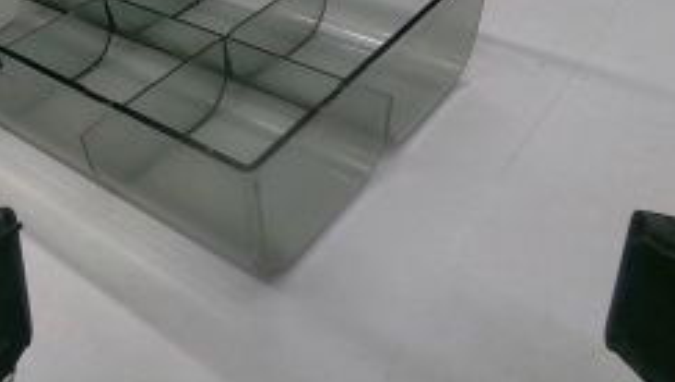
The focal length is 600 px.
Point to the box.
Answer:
(236,156)

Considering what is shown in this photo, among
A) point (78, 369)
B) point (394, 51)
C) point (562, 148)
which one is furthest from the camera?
point (562, 148)

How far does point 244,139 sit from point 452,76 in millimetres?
74

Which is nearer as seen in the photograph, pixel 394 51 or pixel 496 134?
pixel 394 51

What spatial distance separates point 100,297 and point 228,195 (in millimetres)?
51

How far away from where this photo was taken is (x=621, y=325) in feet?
0.295

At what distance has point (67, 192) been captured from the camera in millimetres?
177

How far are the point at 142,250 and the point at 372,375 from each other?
0.071 meters

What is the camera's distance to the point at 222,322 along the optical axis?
0.481ft

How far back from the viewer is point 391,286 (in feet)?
0.513

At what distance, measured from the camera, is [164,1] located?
0.242 m

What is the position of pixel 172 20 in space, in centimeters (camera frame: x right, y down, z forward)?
(-5.6, -5.8, 20.1)

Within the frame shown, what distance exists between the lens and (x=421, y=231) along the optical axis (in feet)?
0.557

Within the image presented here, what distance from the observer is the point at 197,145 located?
12.5 centimetres

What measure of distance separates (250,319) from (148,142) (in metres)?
0.050

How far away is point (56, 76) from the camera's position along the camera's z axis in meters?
0.143

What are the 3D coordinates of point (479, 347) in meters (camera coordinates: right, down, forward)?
(0.033, 0.037, 0.145)

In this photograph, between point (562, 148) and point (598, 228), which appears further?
point (562, 148)
